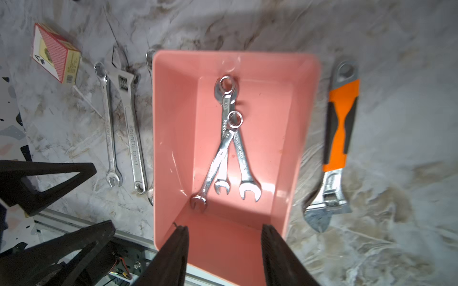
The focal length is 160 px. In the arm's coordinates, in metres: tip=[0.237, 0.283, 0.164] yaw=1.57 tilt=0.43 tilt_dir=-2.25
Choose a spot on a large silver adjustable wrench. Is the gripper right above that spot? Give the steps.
Large silver adjustable wrench: pixel (121, 78)
Spot straight below the gripper: (261, 160)
Gap right in the image ≈ -0.238 m
Gap up in the image ≈ 0.113 m
Image right, in the arm's axes = (cos(yaw), sin(yaw)) = (cos(1.57), sin(1.57)) = (0.001, 1.000)
Image up, in the arm's axes = (-sin(yaw), cos(yaw)) = (-1.000, 0.001)
Move = gap right · image right + gap up · image up = -0.238 · (0.001, 1.000) + 0.113 · (-1.000, 0.001) = (-0.113, -0.238) m
Goal = tip + move = (0.237, 0.283) + (-0.113, -0.238) = (0.124, 0.045) m
Length of the move = √((-0.113)² + (-0.238)²) = 0.263 m
Lined up (within 0.02 m)? 0.263 ≥ 0.02, so no
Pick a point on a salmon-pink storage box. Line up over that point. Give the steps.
Salmon-pink storage box: pixel (277, 79)
Spot straight below the gripper: (261, 160)
Gap right in the image ≈ 0.015 m
Gap up in the image ≈ 0.101 m
Image right, in the arm's axes = (cos(yaw), sin(yaw)) = (cos(1.57), sin(1.57)) = (0.001, 1.000)
Image up, in the arm's axes = (-sin(yaw), cos(yaw)) = (-1.000, 0.001)
Move = gap right · image right + gap up · image up = 0.015 · (0.001, 1.000) + 0.101 · (-1.000, 0.001) = (-0.101, 0.015) m
Goal = tip + move = (0.237, 0.283) + (-0.101, 0.015) = (0.136, 0.298) m
Length of the move = √((-0.101)² + 0.015²) = 0.102 m
Lined up before the move (within 0.02 m)? 0.102 ≥ 0.02, so no
